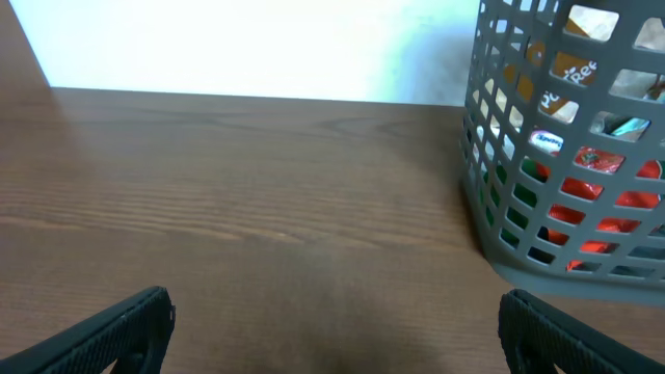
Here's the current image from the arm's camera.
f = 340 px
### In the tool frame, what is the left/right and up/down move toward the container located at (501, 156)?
right by 5.2 inches; down by 0.9 inches

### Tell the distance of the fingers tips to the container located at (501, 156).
~8.9 inches

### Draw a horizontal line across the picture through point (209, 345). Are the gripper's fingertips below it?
no

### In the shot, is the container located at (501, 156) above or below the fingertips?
above

